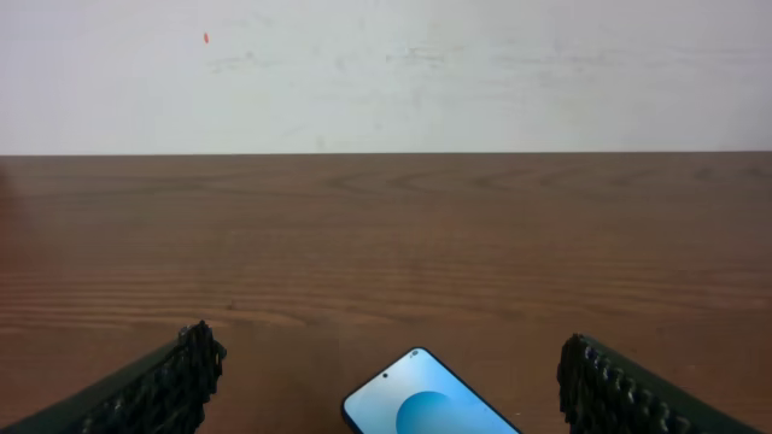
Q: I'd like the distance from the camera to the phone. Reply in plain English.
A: The phone has a depth from the camera of 25.2 centimeters.
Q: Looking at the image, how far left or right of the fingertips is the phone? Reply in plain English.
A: The lateral shift required before the jaws line up with the phone is 1.8 centimeters right.
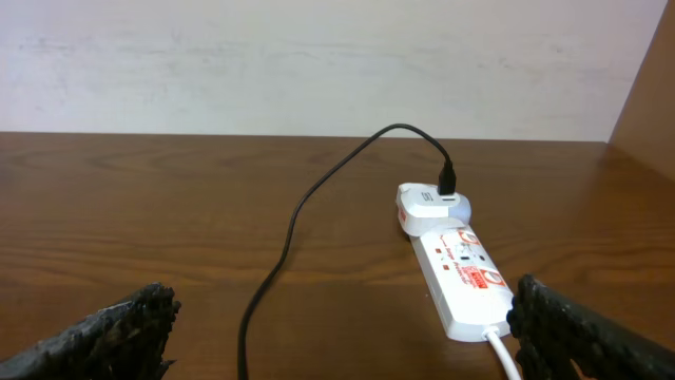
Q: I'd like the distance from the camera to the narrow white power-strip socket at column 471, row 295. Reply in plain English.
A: The narrow white power-strip socket has a depth from the camera of 27.9 centimeters.
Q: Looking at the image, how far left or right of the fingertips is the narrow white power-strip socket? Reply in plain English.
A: The lateral shift required before the jaws line up with the narrow white power-strip socket is 11.2 centimeters right.
